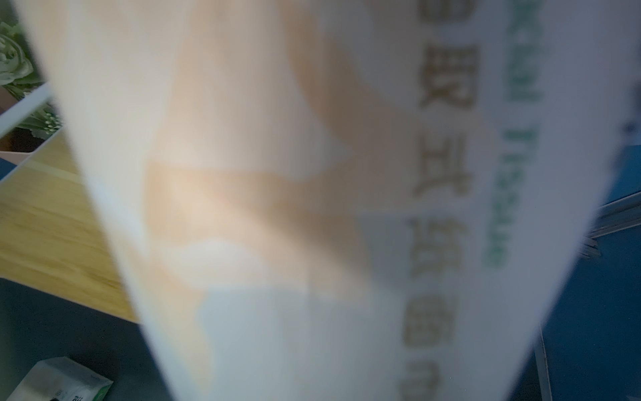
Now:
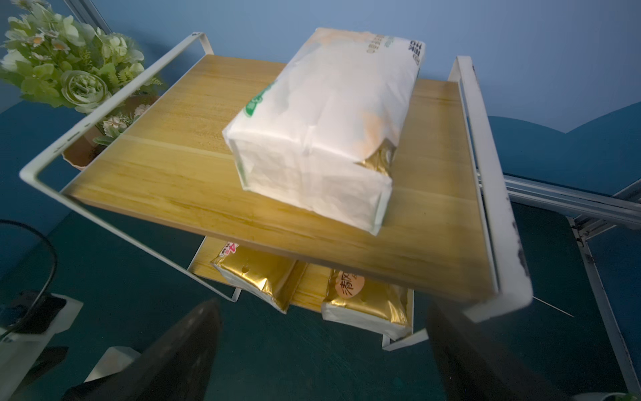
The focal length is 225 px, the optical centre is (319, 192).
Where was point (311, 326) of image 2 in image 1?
hidden
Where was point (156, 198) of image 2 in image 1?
[69, 269]
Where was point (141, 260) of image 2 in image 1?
hidden
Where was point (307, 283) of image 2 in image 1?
hidden
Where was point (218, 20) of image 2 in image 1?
out of view
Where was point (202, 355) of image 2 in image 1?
on the gripper
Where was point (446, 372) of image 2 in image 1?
on the gripper
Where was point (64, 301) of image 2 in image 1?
out of view
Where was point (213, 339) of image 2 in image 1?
on the gripper
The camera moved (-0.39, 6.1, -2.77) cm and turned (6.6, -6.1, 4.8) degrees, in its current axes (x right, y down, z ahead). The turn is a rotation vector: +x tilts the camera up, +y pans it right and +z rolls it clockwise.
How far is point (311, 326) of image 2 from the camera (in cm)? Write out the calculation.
Same point in image 1: hidden, so can't triangulate
Estimated depth ≈ 40.5 cm
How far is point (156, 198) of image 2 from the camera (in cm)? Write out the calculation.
Same point in image 1: (69, 269)
Lens distortion: small
With the camera's turn undone = (69, 269) rotated by (-6.6, 6.1, -4.8) degrees = (114, 308)
Shift in y = 308 - 198 = 110 px
Pixels from centre = 308 - 192 = 116 px
Depth = (focal length * move down - pixels from centre * move ahead) / shift = (225 * 6.1 - 116 * (-2.77)) / 110 = (1372.5 - (-321.32)) / 110 = 1693.82 / 110 = 15.4 cm
